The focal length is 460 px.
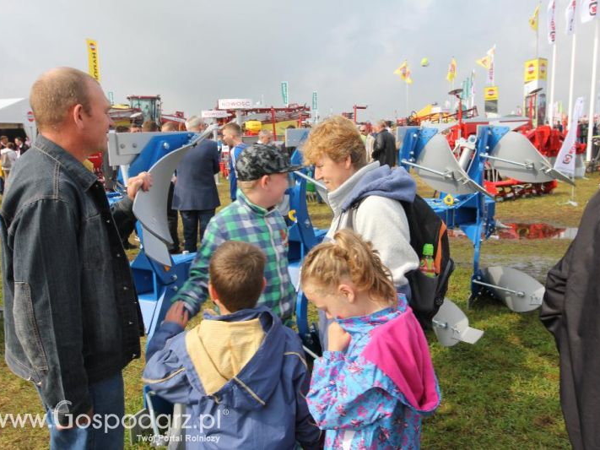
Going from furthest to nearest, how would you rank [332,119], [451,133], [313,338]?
[451,133] > [313,338] > [332,119]

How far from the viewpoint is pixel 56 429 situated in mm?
1421

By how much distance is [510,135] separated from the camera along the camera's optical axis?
4325 mm

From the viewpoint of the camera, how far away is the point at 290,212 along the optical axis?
3243mm

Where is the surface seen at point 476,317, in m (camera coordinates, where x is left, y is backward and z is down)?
(-1.63, -4.15, 0.85)

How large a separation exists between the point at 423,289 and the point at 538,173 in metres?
2.97

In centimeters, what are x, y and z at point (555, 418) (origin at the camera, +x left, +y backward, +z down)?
(-156, -273, 118)

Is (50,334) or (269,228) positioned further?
(269,228)

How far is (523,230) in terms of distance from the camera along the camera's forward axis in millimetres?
7591

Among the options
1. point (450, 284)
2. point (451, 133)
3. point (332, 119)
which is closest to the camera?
point (332, 119)

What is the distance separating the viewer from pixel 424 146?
14.0 feet

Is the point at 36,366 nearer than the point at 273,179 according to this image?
Yes

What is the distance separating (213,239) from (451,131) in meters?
11.5

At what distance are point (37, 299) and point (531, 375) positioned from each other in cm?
317

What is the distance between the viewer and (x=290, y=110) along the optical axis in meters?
24.5

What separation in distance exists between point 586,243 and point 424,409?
2.26 feet

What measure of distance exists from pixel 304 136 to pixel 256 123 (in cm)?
1154

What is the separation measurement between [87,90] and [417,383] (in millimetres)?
1342

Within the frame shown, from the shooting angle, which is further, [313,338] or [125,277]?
[313,338]

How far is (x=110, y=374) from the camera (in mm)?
1479

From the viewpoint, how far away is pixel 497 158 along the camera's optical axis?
4290mm

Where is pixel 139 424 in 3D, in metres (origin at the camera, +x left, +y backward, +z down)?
(0.88, -2.54, 1.10)

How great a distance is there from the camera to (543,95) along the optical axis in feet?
81.9
